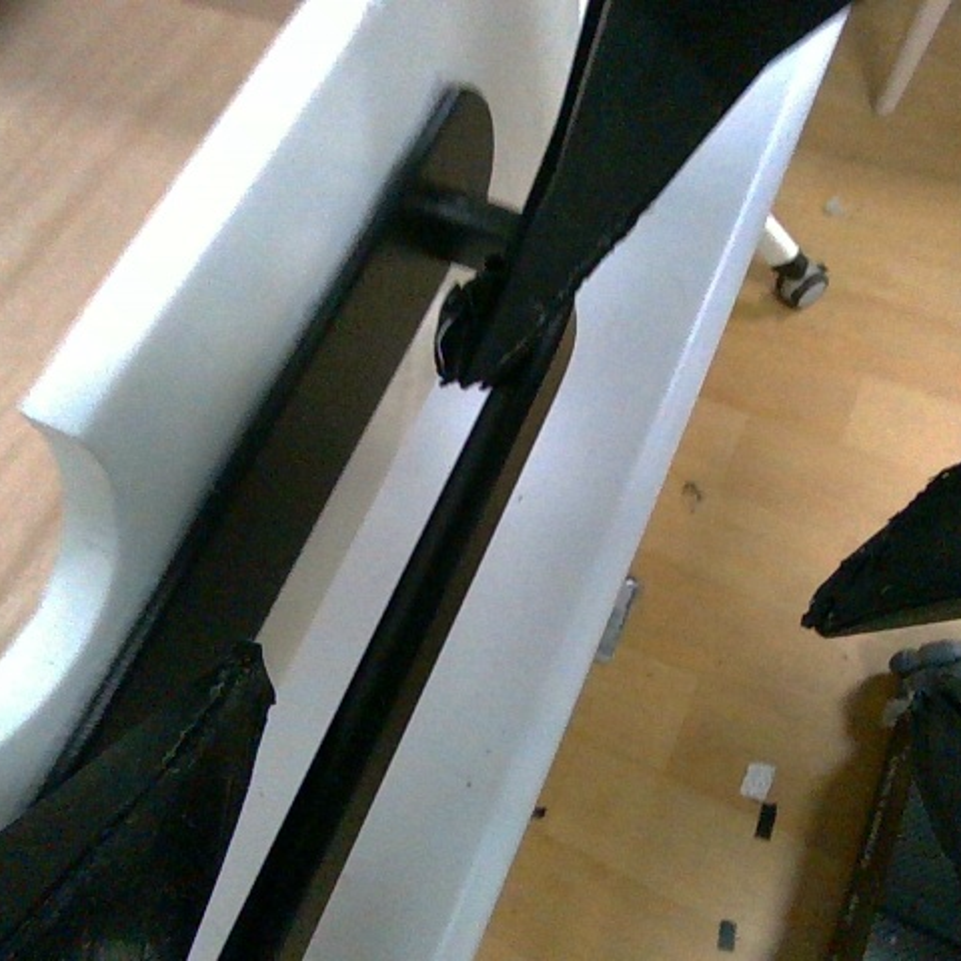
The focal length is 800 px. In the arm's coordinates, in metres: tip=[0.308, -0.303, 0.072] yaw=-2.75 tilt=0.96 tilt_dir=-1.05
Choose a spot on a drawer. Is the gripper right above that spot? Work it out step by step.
Drawer: pixel (643, 461)
Where the gripper would land: (631, 836)
Gap right in the image ≈ 0.015 m
Gap up in the image ≈ 0.106 m
Image right, in the arm's axes = (cos(yaw), sin(yaw)) = (cos(-2.75), sin(-2.75)) = (-0.924, -0.382)
Image up, in the arm's axes = (-sin(yaw), cos(yaw)) = (0.382, -0.924)
Move = gap right * image right + gap up * image up = 0.015 * (-0.924, -0.382) + 0.106 * (0.382, -0.924) = (0.027, -0.104) m
Goal = tip + move = (0.308, -0.303) + (0.027, -0.104) = (0.335, -0.407) m
Length of the move = sqrt(0.027^2 + (-0.104)^2) = 0.107 m
Lined up (within 0.02 m)? 0.107 >= 0.02, so no
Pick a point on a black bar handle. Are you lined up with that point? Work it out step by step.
Black bar handle: pixel (413, 641)
Where the gripper would land: (631, 836)
Gap right in the image ≈ -0.021 m
Gap up in the image ≈ 0.003 m
Image right, in the arm's axes = (cos(yaw), sin(yaw)) = (cos(-2.75), sin(-2.75)) = (-0.924, -0.382)
Image up, in the arm's axes = (-sin(yaw), cos(yaw)) = (0.382, -0.924)
Move = gap right * image right + gap up * image up = -0.021 * (-0.924, -0.382) + 0.003 * (0.382, -0.924) = (0.021, 0.005) m
Goal = tip + move = (0.308, -0.303) + (0.021, 0.005) = (0.329, -0.298) m
Length of the move = sqrt(0.021^2 + 0.005^2) = 0.022 m
Lined up (within 0.02 m)? 0.022 >= 0.02, so no
